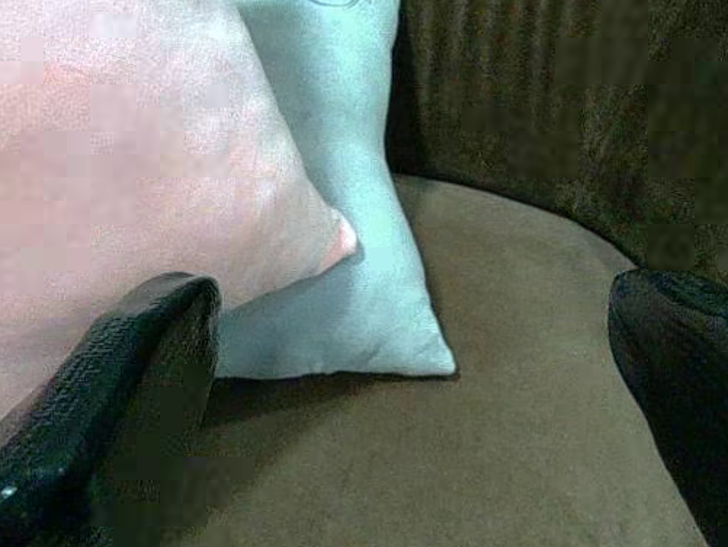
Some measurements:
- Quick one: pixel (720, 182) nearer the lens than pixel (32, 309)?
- No.
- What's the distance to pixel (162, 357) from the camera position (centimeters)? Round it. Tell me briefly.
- Depth: 8 cm.
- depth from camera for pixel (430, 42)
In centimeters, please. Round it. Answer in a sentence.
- That's 60 cm.
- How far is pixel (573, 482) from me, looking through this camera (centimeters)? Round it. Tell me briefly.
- About 40 cm from the camera.
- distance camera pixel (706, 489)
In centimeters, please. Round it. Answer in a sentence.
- I'd estimate 8 cm.
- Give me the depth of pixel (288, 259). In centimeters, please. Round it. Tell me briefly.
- Looks like 32 cm.
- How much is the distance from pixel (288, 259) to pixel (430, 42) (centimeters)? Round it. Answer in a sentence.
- It's about 38 cm.
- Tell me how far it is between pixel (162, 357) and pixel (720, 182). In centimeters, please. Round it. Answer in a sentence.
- The distance is about 49 cm.
